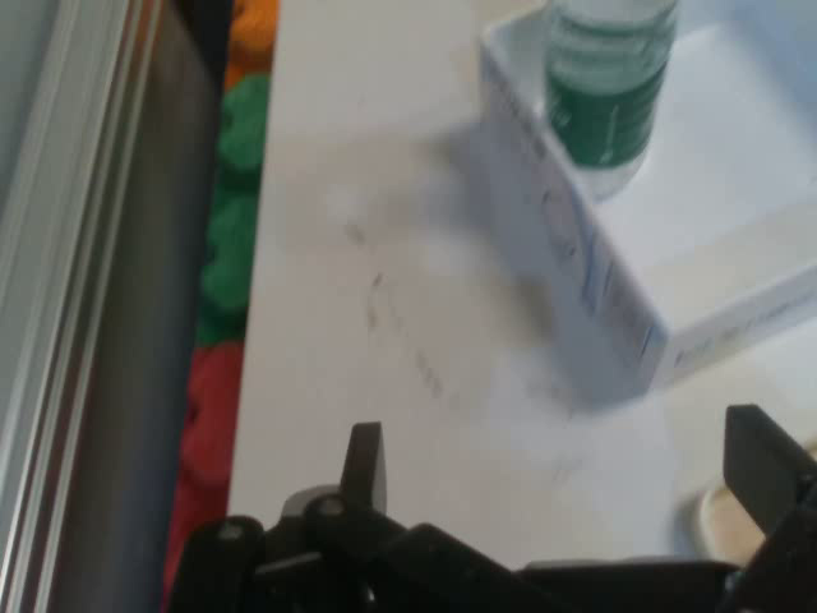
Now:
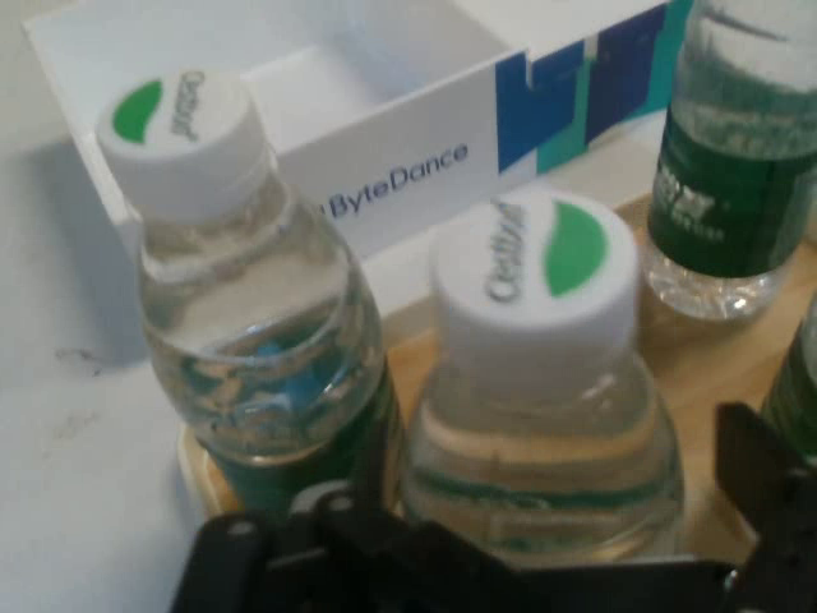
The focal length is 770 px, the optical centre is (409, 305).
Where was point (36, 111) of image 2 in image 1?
[424, 83]
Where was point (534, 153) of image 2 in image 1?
out of view
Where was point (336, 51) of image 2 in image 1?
[737, 35]
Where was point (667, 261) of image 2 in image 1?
out of view
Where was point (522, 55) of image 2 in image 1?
out of view
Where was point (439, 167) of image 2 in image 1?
out of view
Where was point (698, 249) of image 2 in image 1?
out of view
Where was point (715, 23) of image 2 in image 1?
out of view
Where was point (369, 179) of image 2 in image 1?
out of view
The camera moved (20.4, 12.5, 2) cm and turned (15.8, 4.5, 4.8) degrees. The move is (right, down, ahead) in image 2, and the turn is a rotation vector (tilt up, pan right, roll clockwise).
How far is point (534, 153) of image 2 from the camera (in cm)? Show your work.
Match in image 1: out of view, so can't triangulate
Depth by eye ≈ 40.3 cm
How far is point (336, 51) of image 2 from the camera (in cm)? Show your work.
Match in image 1: (737, 35)
Lens distortion: small
Corrected for the turn = (737, 35) rotated by (-15.8, -4.5, -4.8) degrees = (638, 240)
Shift in x = 638 − 336 = 302 px
Pixels from centre = 638 − 409 = 229 px
Depth = (focal length × move right − pixels from centre × move ahead) ÷ shift = (770 × 20.4 − 229 × 2) ÷ 302 = (15708 − 458) ÷ 302 = 15250 ÷ 302 = 50.5 cm
